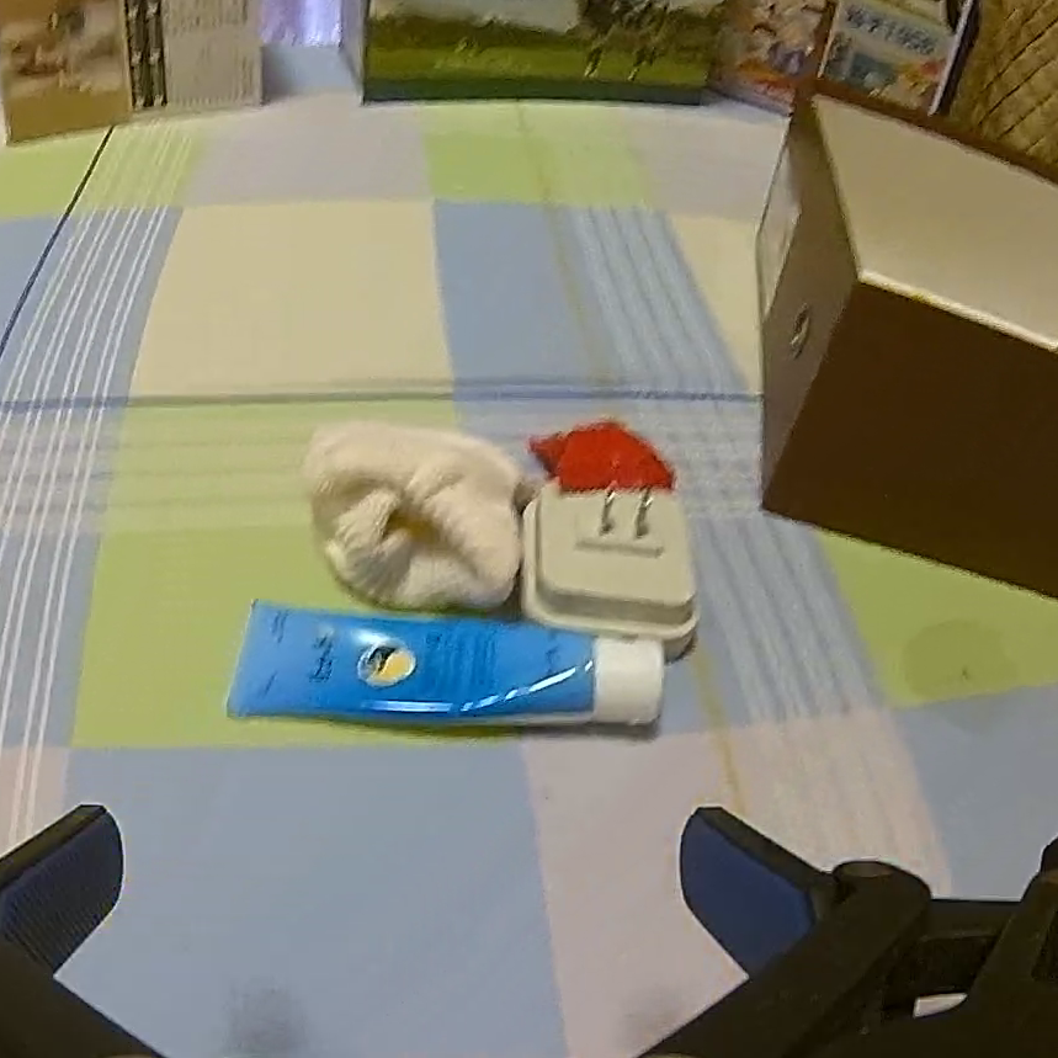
<question>If the white cap at pixel (x=628, y=669) slid into the white knitted sock at pixel (x=416, y=514), which way would the white knitted sock at pixel (x=416, y=514) get knocked from the camera's view, right or left?</question>
<answer>left</answer>
<question>If a laser dot intended for the white cap at pixel (x=628, y=669) fell on the white knitted sock at pixel (x=416, y=514), would the dot be off to the left or right of where it should be?</question>
<answer>left</answer>
